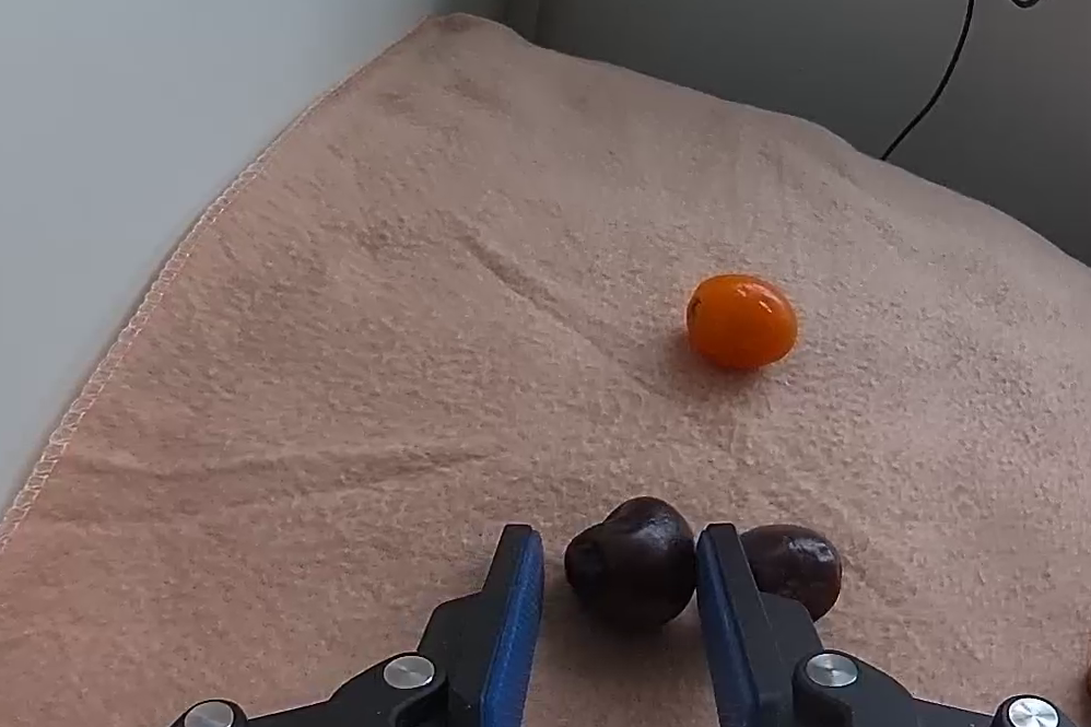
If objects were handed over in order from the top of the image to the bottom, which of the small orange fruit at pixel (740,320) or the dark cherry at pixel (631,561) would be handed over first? the small orange fruit
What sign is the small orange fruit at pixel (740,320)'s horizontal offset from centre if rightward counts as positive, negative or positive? positive
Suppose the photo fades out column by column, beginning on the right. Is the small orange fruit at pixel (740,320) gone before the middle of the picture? yes
